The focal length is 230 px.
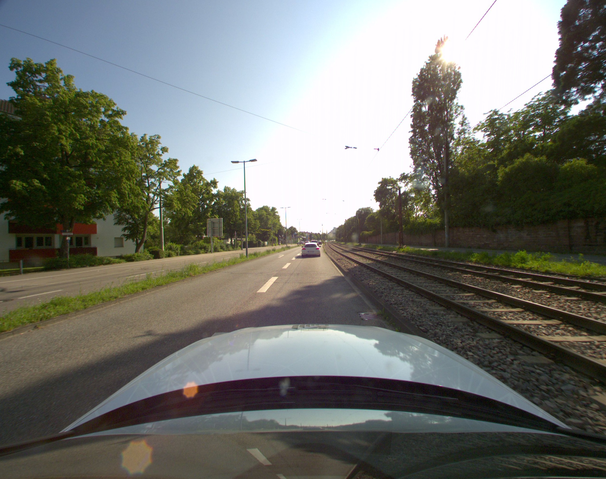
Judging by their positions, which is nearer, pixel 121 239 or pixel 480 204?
pixel 480 204

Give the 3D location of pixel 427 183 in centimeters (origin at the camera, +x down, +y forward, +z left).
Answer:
(-615, 2602, -1383)

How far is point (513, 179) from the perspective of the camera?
630 inches

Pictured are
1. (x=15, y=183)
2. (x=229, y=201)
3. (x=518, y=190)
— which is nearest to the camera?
(x=15, y=183)

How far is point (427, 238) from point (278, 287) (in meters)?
27.9

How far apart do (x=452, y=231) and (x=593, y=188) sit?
1305cm

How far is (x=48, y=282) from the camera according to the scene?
11263mm

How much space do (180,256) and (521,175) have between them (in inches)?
1416

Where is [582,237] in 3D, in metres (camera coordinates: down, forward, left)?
(-0.02, 12.24, -14.84)

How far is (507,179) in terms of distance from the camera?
16427 millimetres

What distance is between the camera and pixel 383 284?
7.23m

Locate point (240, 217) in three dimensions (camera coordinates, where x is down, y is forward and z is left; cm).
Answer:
(-481, 5411, 1591)

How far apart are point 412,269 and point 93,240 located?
108ft

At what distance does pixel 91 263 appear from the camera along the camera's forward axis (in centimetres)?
1832

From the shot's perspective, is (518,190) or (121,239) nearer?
(518,190)

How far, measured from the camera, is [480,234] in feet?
65.8

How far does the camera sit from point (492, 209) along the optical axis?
59.7 ft

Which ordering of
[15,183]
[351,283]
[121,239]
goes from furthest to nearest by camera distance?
[121,239] > [15,183] > [351,283]

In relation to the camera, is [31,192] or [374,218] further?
[374,218]

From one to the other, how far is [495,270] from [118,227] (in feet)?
117

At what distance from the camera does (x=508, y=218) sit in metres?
16.5

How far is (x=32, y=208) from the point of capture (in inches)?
708

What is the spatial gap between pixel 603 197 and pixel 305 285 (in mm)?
14793
